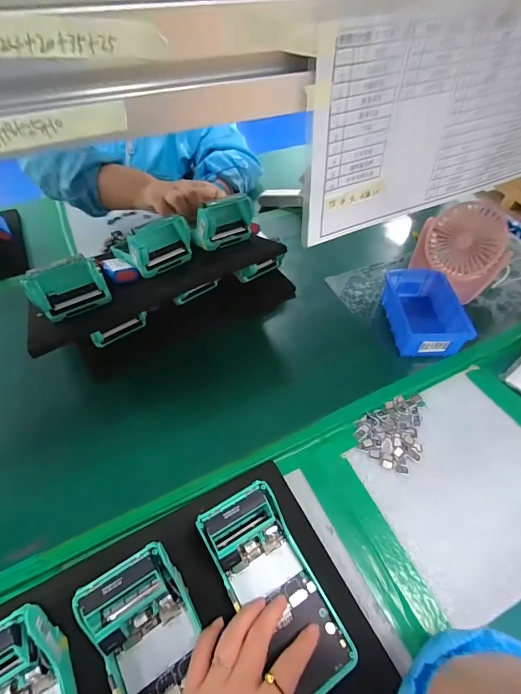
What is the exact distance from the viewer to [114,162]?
577 millimetres

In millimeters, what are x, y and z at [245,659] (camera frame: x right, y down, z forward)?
(-12, 248, 263)

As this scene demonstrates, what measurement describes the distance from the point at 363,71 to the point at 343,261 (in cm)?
51.6

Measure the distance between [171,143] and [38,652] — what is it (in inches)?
35.10

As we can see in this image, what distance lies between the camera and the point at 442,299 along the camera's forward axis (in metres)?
0.554

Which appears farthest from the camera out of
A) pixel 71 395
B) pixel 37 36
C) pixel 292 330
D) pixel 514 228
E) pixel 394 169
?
pixel 514 228

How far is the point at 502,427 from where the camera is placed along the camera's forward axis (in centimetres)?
46.3

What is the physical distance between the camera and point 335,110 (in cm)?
18.3

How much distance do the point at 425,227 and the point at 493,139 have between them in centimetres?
36.5

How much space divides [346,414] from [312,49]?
1.267 ft

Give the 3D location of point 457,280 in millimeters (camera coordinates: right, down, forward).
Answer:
(333, -110, 586)

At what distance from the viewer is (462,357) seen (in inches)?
21.41

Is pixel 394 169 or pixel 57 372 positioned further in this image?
pixel 57 372

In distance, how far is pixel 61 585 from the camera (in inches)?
13.76

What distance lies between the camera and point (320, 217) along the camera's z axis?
219mm

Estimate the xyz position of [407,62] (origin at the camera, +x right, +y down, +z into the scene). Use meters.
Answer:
(0.075, -0.143, 0.184)

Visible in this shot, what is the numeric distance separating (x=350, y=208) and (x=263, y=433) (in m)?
0.345

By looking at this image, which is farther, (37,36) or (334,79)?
(334,79)

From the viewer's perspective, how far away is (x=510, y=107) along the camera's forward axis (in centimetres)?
23.7

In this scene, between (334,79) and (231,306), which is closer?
(334,79)

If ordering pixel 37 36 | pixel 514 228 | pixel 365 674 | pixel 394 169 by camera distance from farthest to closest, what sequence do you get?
pixel 514 228, pixel 365 674, pixel 394 169, pixel 37 36

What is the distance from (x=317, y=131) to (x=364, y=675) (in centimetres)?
40.3

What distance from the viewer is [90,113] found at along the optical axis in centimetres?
14.5
